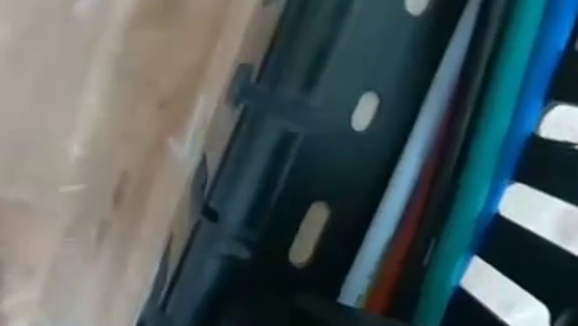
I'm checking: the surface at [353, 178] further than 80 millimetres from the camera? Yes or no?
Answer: Yes.
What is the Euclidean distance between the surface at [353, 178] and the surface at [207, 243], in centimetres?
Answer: 2.9 centimetres.
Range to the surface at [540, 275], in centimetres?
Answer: 10.2 centimetres.
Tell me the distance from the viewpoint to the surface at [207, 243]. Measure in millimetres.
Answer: 97 millimetres.
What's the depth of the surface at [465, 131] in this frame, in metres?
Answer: 0.105 metres.
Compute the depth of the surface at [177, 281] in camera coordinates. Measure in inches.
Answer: 3.9 inches.
